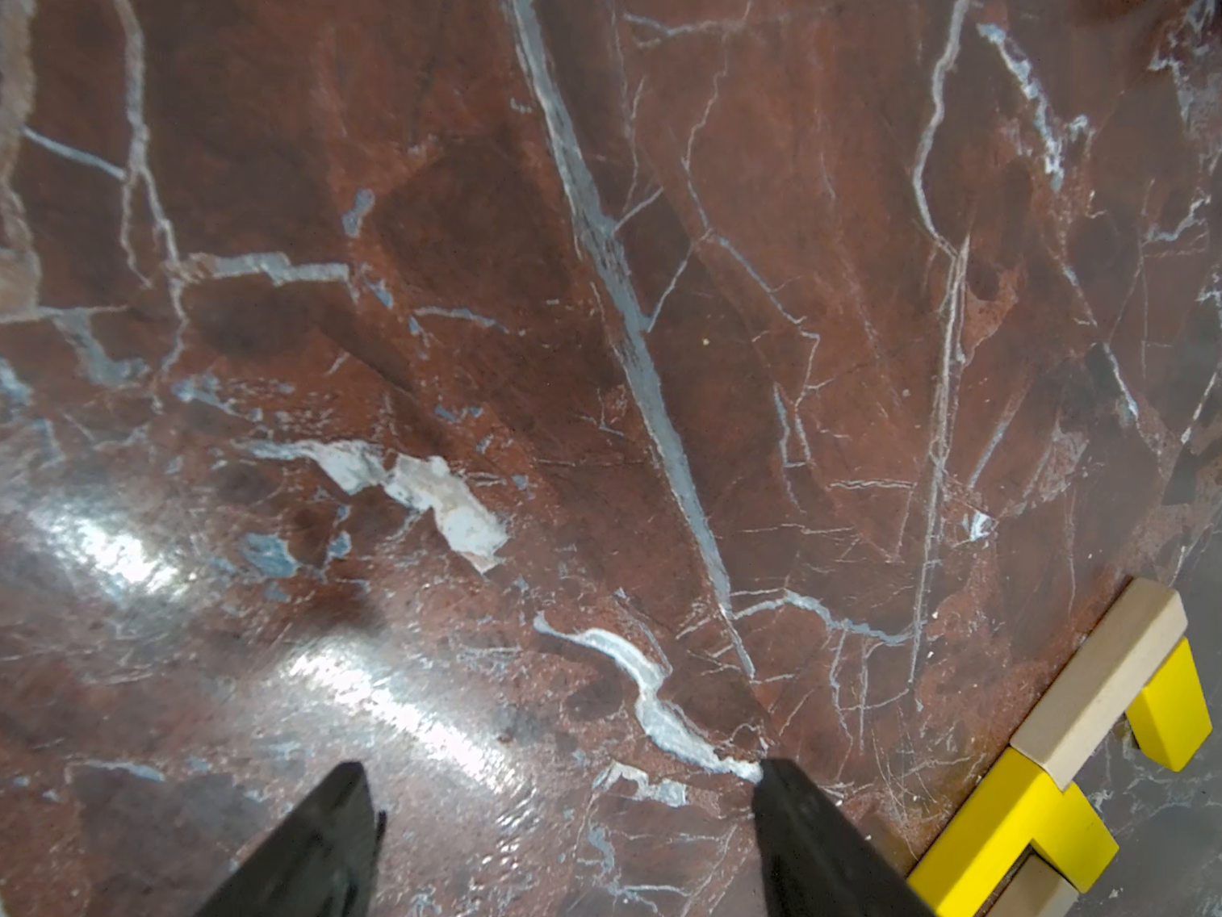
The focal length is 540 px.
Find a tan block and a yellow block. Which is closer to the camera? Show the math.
Tan block: at (1135, 637), depth ≈ 22.7 cm
Yellow block: at (1167, 714), depth ≈ 25.4 cm
Depths: 22.7 < 25.4
Closer to the camera: tan block
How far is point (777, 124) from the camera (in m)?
0.124
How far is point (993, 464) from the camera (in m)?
0.183
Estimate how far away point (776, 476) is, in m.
0.151
